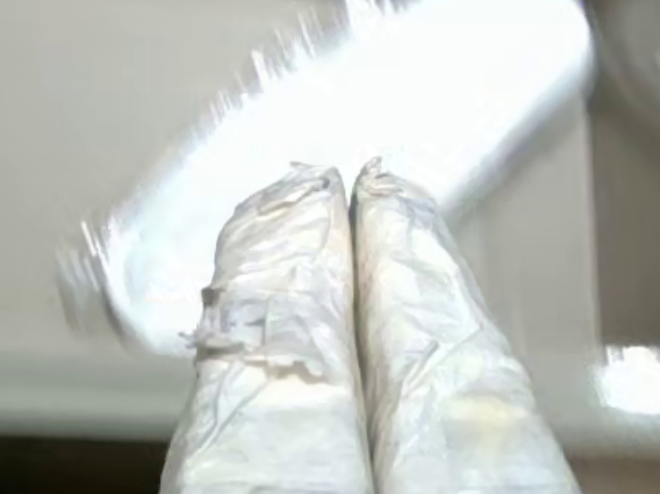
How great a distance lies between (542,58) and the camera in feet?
1.681

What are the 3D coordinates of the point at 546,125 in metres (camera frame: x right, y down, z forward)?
(0.108, -0.061, 0.545)

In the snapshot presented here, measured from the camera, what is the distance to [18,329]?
48.8 centimetres

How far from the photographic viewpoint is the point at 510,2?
0.522 meters

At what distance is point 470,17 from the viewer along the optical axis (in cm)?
51.9

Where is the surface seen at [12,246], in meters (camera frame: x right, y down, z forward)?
(-0.153, 0.000, 0.499)

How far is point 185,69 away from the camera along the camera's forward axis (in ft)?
1.756

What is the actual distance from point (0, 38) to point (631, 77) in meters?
0.307

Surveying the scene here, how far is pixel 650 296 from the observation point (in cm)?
46.8

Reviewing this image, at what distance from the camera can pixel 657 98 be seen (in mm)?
466

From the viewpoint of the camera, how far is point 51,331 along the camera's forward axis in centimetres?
48.9

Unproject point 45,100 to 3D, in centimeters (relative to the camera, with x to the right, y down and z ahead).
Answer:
(-14.3, -7.3, 52.2)

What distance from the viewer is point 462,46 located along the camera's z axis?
20.15 inches
